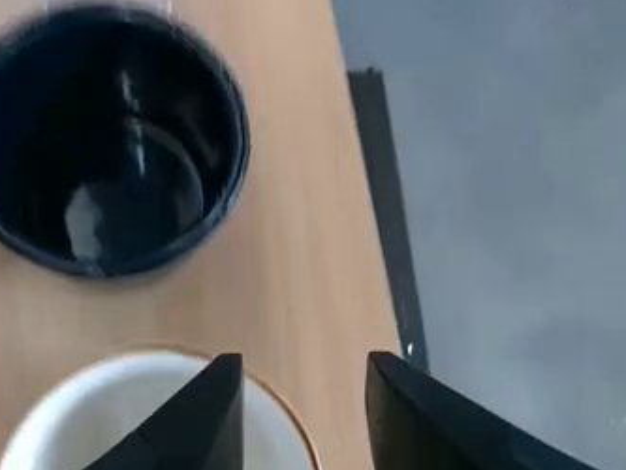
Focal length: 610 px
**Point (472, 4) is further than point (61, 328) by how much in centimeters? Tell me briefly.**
Point (472, 4) is farther by 123 centimetres.

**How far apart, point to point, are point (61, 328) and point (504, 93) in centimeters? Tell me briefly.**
About 137 centimetres.

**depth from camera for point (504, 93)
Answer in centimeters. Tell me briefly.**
The camera is 147 centimetres from point (504, 93).

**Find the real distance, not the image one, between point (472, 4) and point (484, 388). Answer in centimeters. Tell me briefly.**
It comes to 88 centimetres.

